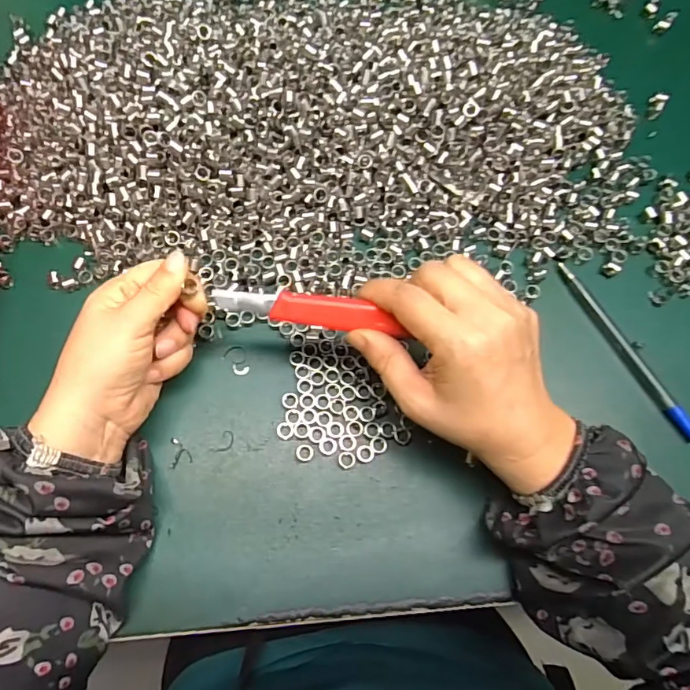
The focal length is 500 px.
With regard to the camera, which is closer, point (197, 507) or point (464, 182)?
point (197, 507)

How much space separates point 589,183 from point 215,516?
0.363 m

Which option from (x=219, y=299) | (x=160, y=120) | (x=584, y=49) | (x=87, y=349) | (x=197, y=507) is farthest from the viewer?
(x=584, y=49)

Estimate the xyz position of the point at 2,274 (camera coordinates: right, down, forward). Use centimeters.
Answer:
(-24.2, -4.9, 33.2)

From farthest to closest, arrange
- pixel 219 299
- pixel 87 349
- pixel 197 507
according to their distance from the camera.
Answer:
1. pixel 197 507
2. pixel 219 299
3. pixel 87 349

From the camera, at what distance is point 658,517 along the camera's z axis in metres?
0.267

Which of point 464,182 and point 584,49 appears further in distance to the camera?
point 584,49

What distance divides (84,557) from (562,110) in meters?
0.440

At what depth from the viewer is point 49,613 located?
0.241 metres

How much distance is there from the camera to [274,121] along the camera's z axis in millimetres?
349

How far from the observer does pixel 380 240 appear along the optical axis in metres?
0.367

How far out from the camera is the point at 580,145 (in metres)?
0.408

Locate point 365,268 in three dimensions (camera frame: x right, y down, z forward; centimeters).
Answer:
(1.2, -5.3, 35.7)

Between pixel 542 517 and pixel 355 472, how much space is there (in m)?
0.110

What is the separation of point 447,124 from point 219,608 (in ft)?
1.154

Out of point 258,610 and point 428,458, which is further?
point 428,458

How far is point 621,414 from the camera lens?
37.8 centimetres

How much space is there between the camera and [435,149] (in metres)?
0.368

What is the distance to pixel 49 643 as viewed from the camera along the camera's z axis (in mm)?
238

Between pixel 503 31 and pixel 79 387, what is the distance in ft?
1.348

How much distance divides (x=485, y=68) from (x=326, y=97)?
0.393 feet

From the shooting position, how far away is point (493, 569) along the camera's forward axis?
309mm

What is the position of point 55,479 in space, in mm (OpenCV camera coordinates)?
(-140, 65, 226)
